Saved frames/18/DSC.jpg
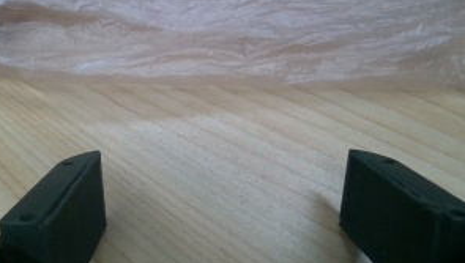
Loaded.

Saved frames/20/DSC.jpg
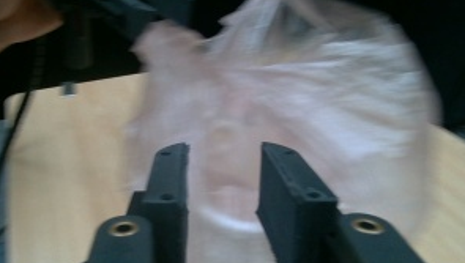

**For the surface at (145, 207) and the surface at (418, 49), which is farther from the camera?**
The surface at (418, 49).

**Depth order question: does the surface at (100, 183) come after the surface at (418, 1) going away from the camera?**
No.

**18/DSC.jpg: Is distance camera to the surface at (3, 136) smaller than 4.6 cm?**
No.

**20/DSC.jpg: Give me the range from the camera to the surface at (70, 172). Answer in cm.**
Approx. 39.6 cm.

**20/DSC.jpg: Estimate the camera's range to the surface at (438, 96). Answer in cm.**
Approx. 158.7 cm.

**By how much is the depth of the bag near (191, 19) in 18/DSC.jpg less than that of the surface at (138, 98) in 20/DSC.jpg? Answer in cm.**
39.9 cm.

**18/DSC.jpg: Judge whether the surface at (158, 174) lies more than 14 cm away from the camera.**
No.

